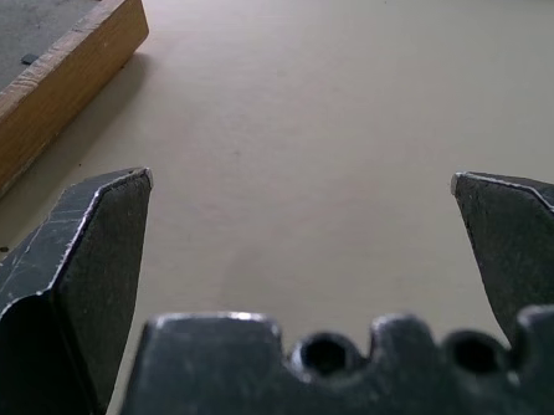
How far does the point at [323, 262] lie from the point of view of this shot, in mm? about 135 mm
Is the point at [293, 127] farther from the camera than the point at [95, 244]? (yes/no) yes
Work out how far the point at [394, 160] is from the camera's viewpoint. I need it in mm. about 158 mm
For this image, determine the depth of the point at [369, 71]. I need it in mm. about 187 mm
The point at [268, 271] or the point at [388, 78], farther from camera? the point at [388, 78]
